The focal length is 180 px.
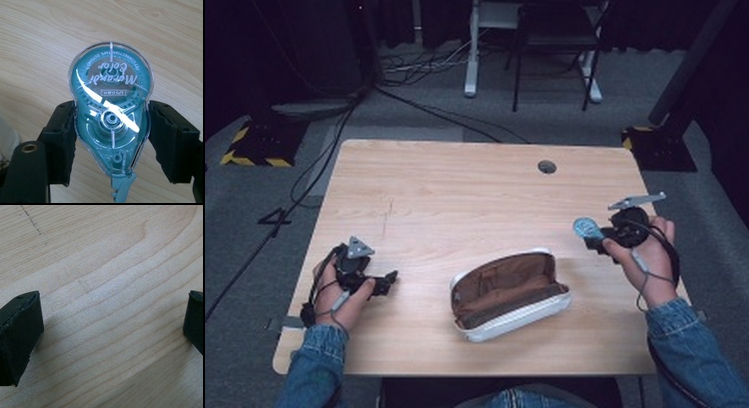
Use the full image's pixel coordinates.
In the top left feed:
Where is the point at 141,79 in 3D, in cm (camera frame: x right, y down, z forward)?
(2.0, -1.1, 9.4)

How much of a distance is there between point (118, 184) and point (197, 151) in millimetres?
34

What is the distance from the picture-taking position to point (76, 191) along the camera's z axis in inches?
6.83

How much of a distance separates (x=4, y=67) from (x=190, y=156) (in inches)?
8.78

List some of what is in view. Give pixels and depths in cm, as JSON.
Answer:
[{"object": "teal correction-tape dispenser", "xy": [112, 114], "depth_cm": 8.7}]

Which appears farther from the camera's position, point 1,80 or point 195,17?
point 195,17

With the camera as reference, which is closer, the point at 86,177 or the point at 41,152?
the point at 41,152

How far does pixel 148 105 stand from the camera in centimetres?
9.6

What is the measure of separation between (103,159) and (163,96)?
5.93 inches

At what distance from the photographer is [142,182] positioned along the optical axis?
17.9cm

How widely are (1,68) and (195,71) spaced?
9.27 inches

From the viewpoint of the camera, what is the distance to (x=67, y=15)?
25.1cm

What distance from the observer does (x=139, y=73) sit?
0.095 metres

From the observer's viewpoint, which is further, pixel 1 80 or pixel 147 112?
pixel 1 80

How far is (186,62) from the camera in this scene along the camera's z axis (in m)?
0.227

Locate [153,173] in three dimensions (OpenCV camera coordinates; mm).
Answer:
(51, 70, 182)

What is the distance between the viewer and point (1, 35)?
0.238 meters

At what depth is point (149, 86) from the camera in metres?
0.096
